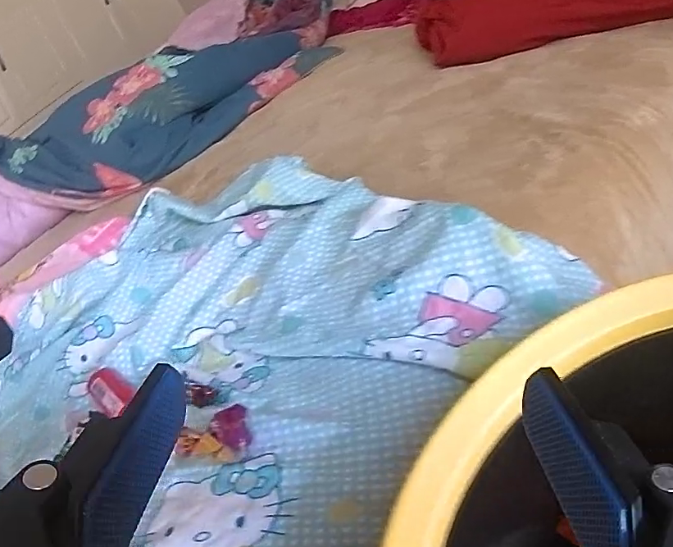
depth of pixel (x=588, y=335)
8.6 inches
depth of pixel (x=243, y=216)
21.0 inches
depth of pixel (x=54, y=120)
41.9 inches
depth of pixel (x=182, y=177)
33.9 inches
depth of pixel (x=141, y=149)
35.6 inches
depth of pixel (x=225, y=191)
26.7 inches
